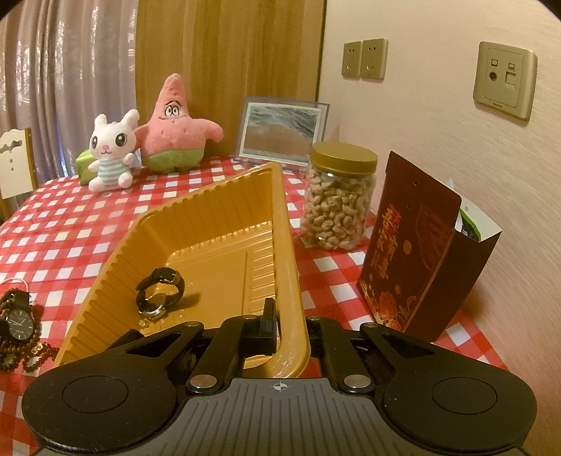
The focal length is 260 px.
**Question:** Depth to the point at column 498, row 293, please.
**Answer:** 0.224 m

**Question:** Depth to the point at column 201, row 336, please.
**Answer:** 0.082 m

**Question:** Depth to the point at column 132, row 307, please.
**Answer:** 0.222 m

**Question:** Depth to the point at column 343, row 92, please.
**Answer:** 0.531 m

